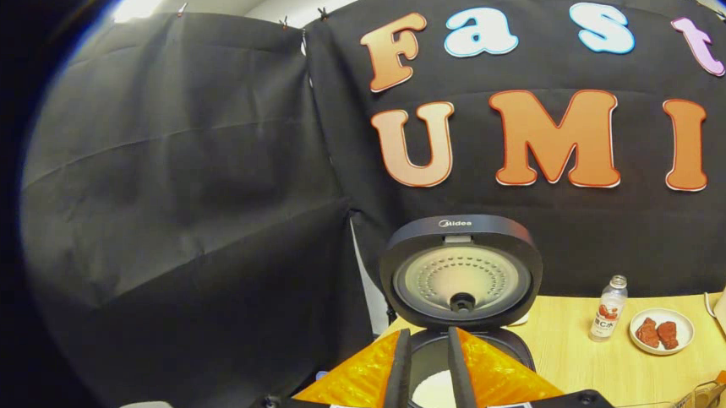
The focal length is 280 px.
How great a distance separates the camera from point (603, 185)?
500 millimetres

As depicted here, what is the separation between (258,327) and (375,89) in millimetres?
1007

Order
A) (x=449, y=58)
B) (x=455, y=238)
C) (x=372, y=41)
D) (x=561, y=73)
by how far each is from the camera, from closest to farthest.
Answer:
(x=455, y=238) < (x=561, y=73) < (x=449, y=58) < (x=372, y=41)

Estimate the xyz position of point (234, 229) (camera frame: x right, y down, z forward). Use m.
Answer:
(-0.406, 0.080, 0.775)

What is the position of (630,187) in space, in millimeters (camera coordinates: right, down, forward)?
(686, -69, 444)

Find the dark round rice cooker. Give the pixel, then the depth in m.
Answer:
[446, 393], 0.345 m

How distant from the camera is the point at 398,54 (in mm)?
775

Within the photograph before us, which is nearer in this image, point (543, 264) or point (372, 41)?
point (543, 264)

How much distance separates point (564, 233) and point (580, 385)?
1.605 feet

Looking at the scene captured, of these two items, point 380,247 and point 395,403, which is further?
point 380,247

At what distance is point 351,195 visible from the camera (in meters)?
1.099

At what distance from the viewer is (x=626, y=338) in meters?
0.331

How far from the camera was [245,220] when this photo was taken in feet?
2.660

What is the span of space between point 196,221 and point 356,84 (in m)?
0.749

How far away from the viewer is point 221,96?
76.4cm

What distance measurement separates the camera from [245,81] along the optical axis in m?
0.835

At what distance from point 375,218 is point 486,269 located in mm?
766

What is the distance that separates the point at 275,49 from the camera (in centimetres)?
91.9
